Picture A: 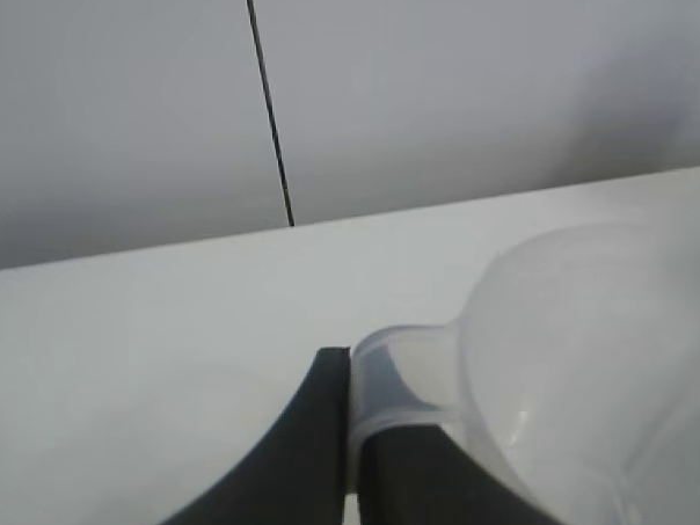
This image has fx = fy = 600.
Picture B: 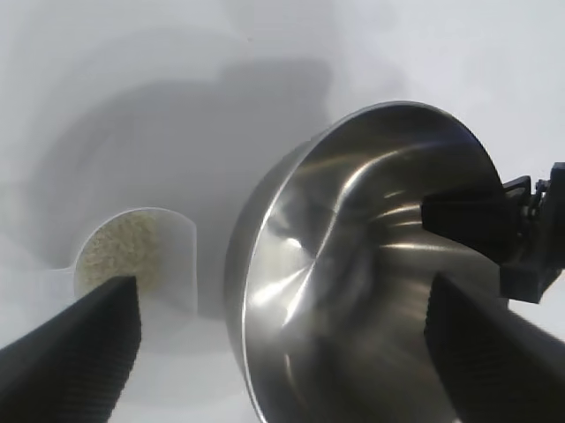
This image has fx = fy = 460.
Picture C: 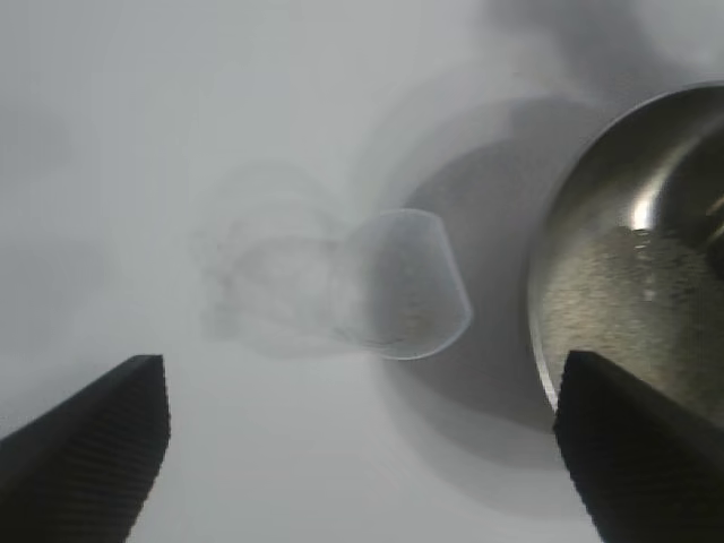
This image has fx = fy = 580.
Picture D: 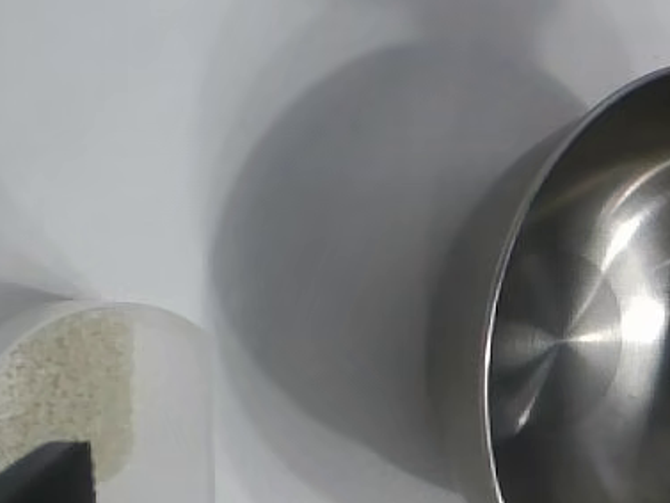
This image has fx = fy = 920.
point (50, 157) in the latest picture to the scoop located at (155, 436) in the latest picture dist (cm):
10.1
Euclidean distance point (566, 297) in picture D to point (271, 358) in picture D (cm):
12.8
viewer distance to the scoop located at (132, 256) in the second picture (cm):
31.9
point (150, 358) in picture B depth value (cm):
33.0
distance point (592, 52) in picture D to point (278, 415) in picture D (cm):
22.2
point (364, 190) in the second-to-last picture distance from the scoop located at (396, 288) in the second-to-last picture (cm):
6.5
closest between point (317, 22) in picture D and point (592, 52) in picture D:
point (317, 22) in picture D
